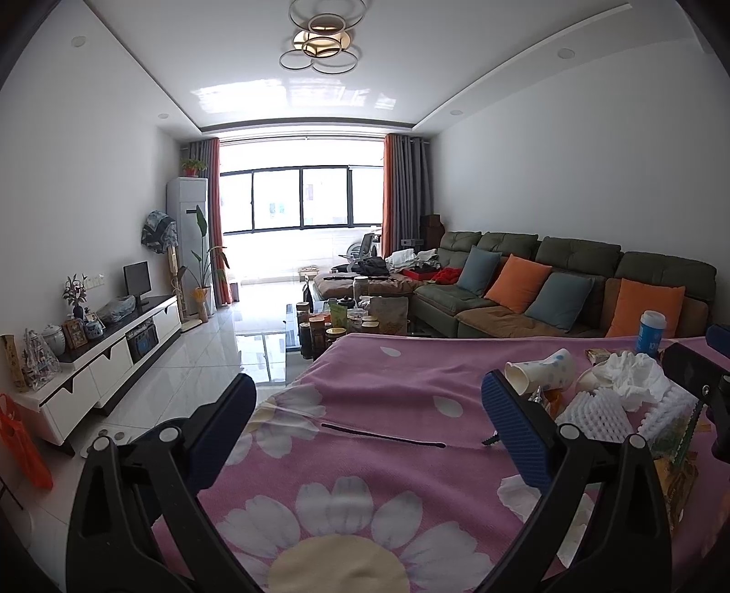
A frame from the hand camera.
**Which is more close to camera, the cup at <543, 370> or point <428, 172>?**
cup at <543, 370>

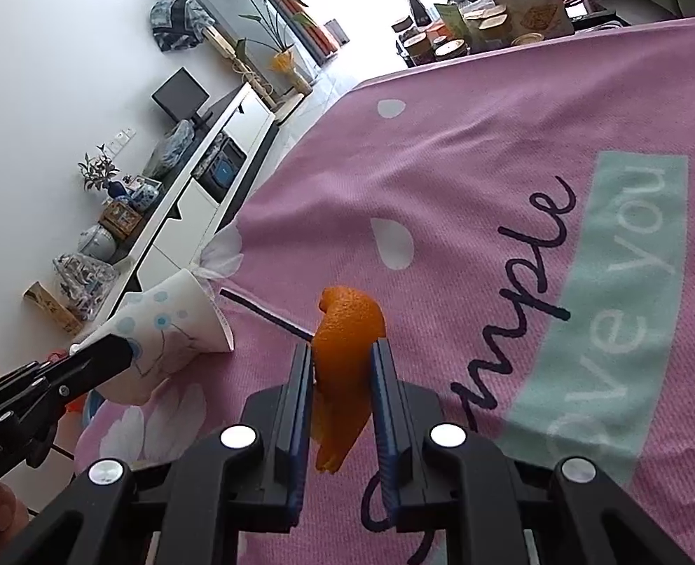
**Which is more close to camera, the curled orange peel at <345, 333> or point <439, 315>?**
curled orange peel at <345, 333>

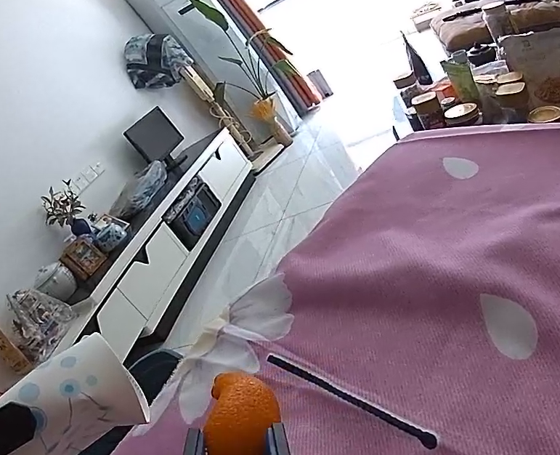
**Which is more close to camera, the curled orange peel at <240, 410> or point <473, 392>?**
curled orange peel at <240, 410>

